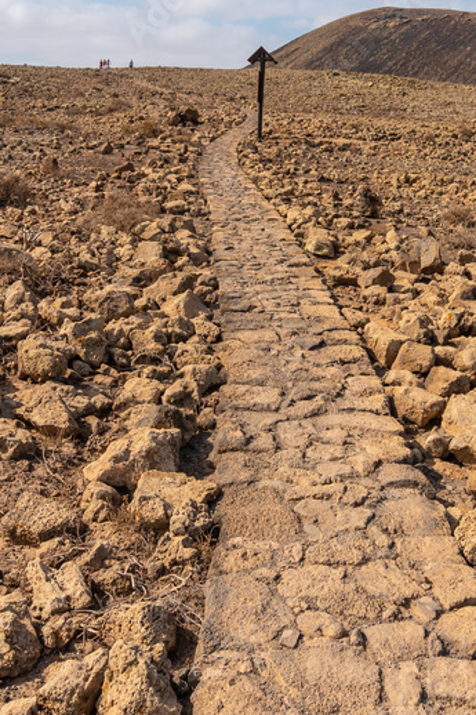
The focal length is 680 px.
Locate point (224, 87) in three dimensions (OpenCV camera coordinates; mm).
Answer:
(-806, -15371, 37217)

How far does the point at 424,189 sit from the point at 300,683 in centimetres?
1098

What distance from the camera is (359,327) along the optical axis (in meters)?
6.28

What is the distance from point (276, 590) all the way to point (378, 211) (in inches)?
321

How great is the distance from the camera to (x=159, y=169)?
13.9 metres

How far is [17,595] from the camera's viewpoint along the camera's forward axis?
3.23 meters

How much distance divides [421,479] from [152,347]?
2397mm

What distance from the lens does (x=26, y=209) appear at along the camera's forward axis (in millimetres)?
9953

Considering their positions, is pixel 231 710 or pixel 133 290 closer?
pixel 231 710

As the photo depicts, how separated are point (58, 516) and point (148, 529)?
454mm

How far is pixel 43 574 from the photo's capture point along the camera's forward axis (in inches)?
130

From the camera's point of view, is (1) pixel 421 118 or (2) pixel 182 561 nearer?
(2) pixel 182 561

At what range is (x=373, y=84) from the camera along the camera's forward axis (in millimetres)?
38825

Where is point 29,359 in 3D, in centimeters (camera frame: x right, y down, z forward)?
(-147, -1, 503)

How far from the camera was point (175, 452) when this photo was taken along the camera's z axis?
13.9ft

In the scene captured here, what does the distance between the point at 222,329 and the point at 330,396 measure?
150 cm

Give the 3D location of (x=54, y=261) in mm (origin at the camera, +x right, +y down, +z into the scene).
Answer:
(-1931, -1041, 7298)

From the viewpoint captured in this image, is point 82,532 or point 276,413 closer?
point 82,532

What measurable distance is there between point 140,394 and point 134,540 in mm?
1336

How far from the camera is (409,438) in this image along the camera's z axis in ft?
15.1

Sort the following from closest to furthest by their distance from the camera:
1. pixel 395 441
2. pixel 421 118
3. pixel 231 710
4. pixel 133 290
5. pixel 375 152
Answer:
pixel 231 710, pixel 395 441, pixel 133 290, pixel 375 152, pixel 421 118

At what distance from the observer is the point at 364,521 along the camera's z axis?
372 centimetres

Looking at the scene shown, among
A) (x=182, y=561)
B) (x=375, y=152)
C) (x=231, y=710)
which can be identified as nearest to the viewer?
(x=231, y=710)
